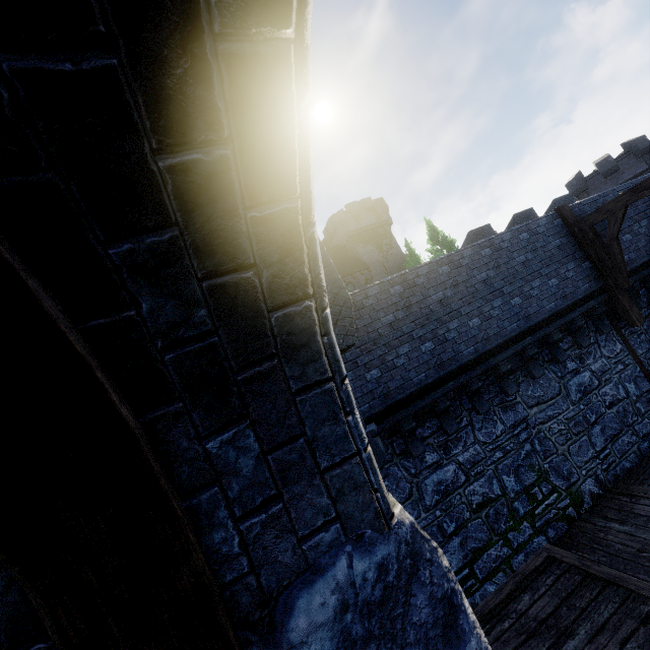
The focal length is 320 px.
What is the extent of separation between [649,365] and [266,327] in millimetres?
13040

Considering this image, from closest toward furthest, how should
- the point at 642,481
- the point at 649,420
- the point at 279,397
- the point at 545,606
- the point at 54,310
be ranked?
the point at 54,310, the point at 279,397, the point at 545,606, the point at 642,481, the point at 649,420

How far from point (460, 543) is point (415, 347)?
13.7ft

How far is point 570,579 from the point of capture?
12.8ft

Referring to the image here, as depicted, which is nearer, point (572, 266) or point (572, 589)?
point (572, 589)

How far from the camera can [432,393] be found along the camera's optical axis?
7258mm

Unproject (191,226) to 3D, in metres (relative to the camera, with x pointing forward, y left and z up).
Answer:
(0.82, 0.34, 0.25)

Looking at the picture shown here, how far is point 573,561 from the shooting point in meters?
4.08

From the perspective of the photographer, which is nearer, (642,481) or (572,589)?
(572,589)

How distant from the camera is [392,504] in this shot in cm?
136

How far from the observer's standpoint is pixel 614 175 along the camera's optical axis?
110 feet

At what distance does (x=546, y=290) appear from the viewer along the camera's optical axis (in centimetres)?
877

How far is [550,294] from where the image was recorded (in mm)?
8773

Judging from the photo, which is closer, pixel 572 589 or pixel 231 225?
pixel 231 225

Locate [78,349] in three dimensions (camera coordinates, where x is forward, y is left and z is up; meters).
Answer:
(0.78, 0.59, -0.06)

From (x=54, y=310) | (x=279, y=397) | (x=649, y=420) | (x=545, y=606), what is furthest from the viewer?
(x=649, y=420)

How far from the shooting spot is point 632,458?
8469mm

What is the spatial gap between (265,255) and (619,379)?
1187 centimetres

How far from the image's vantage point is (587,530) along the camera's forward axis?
717 centimetres

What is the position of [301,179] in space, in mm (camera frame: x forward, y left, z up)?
(883, 65, 396)

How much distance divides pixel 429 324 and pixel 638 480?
6.41 meters

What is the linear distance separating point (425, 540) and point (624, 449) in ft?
34.6

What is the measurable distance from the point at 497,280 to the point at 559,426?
3.99 meters
